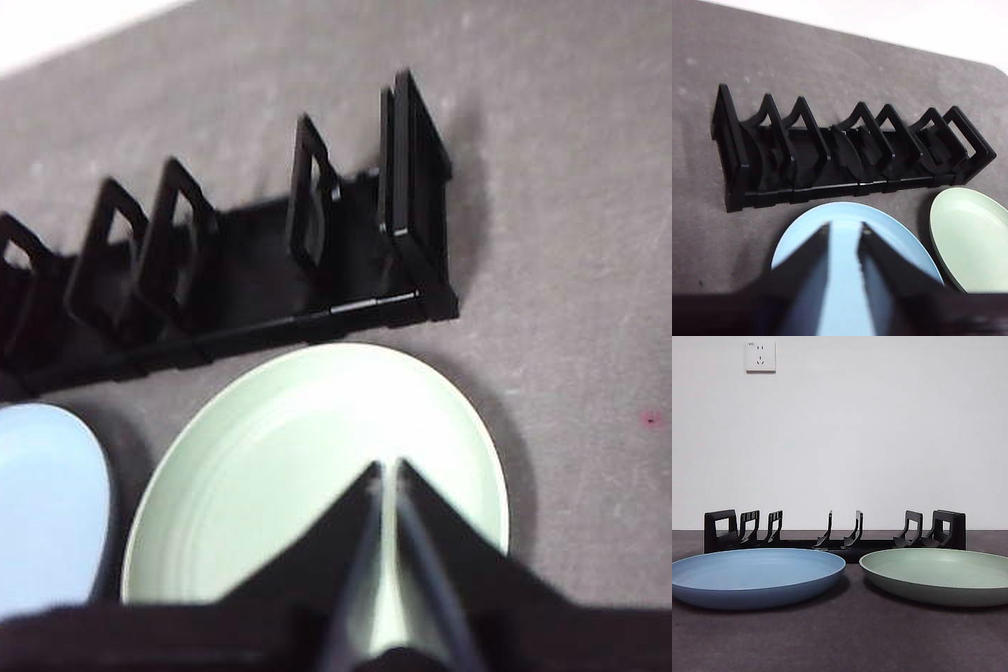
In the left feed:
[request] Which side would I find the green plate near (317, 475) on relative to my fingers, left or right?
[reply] The answer is left.
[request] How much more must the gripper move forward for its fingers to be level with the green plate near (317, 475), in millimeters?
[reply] About 194 mm.
